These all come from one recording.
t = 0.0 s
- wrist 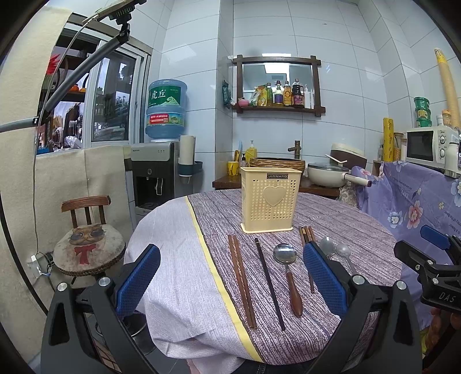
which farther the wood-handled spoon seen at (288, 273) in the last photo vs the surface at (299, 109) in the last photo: surface at (299, 109) in the last photo
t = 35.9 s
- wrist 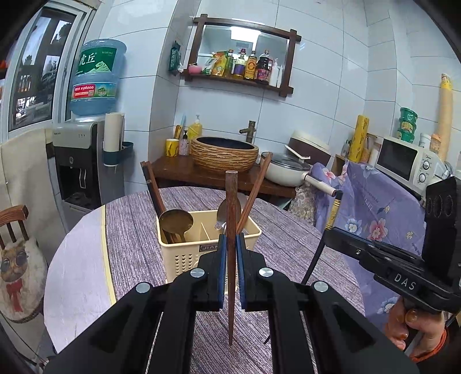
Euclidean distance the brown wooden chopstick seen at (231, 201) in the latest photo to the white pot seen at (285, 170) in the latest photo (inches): 30.3
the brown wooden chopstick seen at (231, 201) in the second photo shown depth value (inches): 4.2
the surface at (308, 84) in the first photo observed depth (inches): 46.5
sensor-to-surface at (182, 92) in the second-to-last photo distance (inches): 37.4
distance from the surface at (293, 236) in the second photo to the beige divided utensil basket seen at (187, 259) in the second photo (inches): 15.4
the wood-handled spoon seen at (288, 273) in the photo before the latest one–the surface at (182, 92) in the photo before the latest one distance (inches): 43.5
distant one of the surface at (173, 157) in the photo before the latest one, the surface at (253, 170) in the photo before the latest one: surface at (173, 157) in the photo before the latest one
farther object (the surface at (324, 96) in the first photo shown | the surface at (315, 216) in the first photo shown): surface at (324, 96) in the first photo shown
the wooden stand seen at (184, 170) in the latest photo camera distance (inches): 34.6
